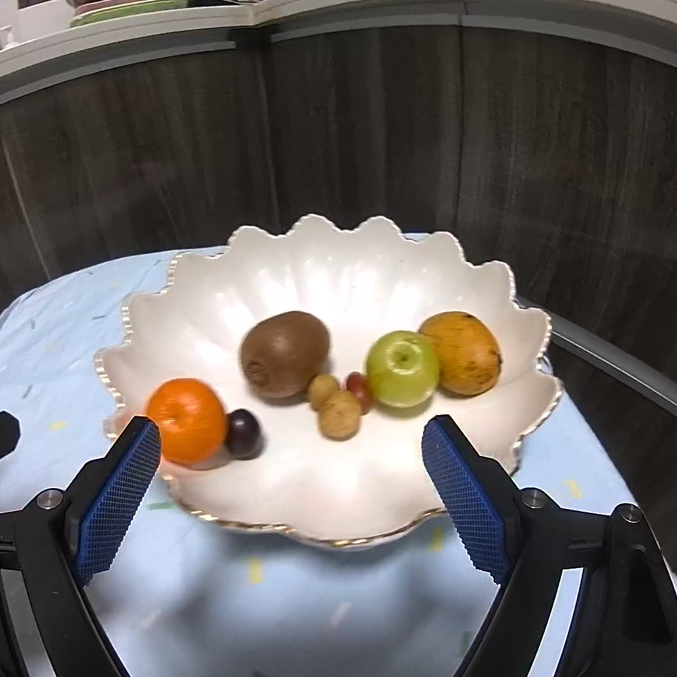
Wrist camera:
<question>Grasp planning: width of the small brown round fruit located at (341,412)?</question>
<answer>2.5 cm</answer>
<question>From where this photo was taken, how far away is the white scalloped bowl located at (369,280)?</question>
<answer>33.3 cm</answer>
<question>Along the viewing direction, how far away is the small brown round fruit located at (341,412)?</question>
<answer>21.6 cm</answer>
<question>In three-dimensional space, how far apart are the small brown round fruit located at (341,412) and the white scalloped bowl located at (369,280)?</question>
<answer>15.1 cm</answer>
